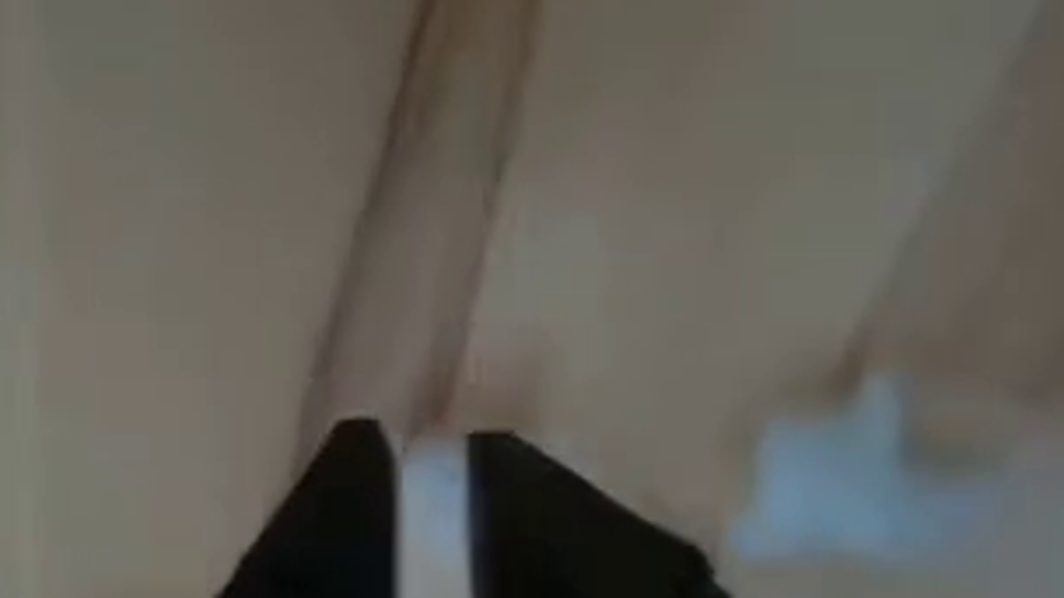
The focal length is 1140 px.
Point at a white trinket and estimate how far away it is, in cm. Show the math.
Position in the image: (838, 477)
Edge pixels: (759, 467), (958, 472)
Apparent size = √((958 − 759)² + (472 − 467)²) = 199 px
Actual size ≈ 2.2 cm
Depth = focal length × actual size ÷ apparent size = 1140 × 2.2 ÷ 199 = 12.6 cm
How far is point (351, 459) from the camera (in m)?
0.096
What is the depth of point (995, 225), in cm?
10.7
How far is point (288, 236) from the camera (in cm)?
11.7
